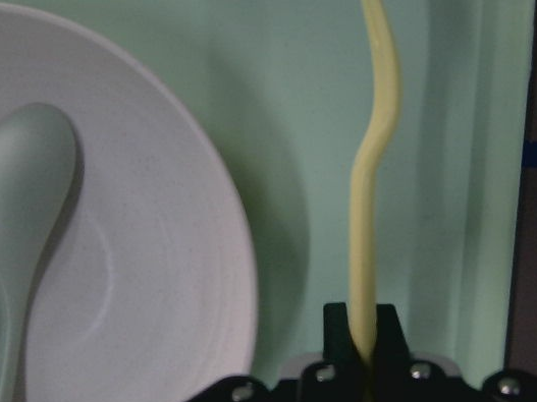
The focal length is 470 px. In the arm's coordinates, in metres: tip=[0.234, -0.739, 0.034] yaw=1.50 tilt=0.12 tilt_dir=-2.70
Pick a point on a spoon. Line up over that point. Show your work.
Spoon: at (35, 137)
Going straight down, the gripper lands at: (359, 334)
Error right in the picture ≈ -0.118 m
Error up in the picture ≈ 0.072 m
Picture right, in the arm's axes = (cos(yaw), sin(yaw)) = (cos(1.50), sin(1.50)) = (0.071, 0.997)
Picture up, in the arm's axes = (-sin(yaw), cos(yaw)) = (-0.997, 0.071)
Move = error right * picture right + error up * picture up = -0.118 * (0.071, 0.997) + 0.072 * (-0.997, 0.071) = (-0.080, -0.113) m
Target = tip + move = (0.234, -0.739) + (-0.080, -0.113) = (0.154, -0.852) m
Distance to move = sqrt((-0.080)^2 + (-0.113)^2) = 0.138 m
Lined up before the move (within 0.02 m)? 0.138 >= 0.02, so no
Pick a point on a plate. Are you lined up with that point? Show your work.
Plate: at (144, 312)
Going straight down, the gripper lands at: (359, 334)
Error right in the picture ≈ -0.084 m
Error up in the picture ≈ 0.001 m
Picture right, in the arm's axes = (cos(yaw), sin(yaw)) = (cos(1.50), sin(1.50)) = (0.071, 0.997)
Picture up, in the arm's axes = (-sin(yaw), cos(yaw)) = (-0.997, 0.071)
Move = error right * picture right + error up * picture up = -0.084 * (0.071, 0.997) + 0.001 * (-0.997, 0.071) = (-0.007, -0.084) m
Target = tip + move = (0.234, -0.739) + (-0.007, -0.084) = (0.227, -0.823) m
Distance to move = sqrt((-0.007)^2 + (-0.084)^2) = 0.084 m
Lined up (within 0.02 m)? 0.084 >= 0.02, so no
